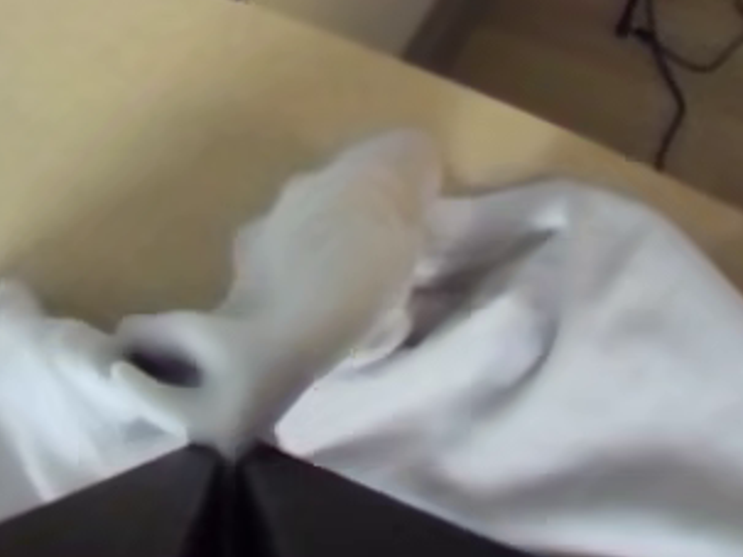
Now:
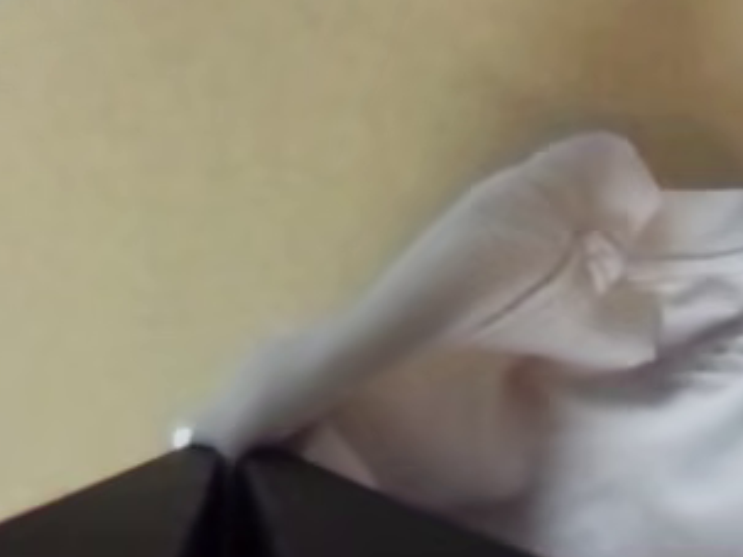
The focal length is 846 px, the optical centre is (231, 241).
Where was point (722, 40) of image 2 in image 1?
[294, 168]
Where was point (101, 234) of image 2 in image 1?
out of view
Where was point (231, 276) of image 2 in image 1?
out of view
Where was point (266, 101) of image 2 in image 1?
out of view
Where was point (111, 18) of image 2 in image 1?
out of view
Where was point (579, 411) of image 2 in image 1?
out of view
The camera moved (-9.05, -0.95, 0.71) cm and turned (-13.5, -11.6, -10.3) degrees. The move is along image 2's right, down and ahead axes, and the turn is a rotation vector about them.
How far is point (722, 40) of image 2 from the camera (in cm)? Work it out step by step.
In image 1: (294, 168)
Lens distortion: too large to triangulate
Depth ≈ 26.8 cm
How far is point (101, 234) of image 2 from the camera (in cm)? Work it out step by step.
In image 1: out of view, so can't triangulate
Depth ≈ 39.0 cm
